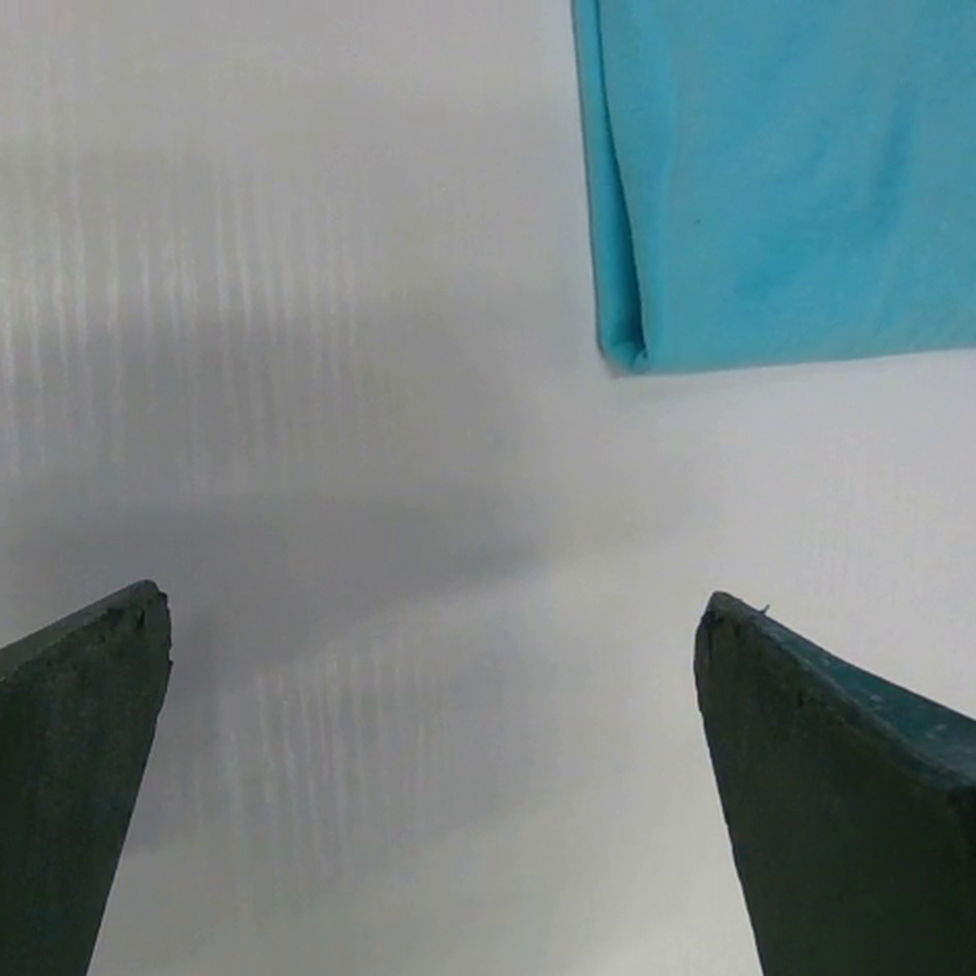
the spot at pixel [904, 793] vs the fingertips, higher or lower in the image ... lower
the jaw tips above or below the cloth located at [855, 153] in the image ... below
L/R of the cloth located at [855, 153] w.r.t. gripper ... right
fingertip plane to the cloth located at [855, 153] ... 160 millimetres
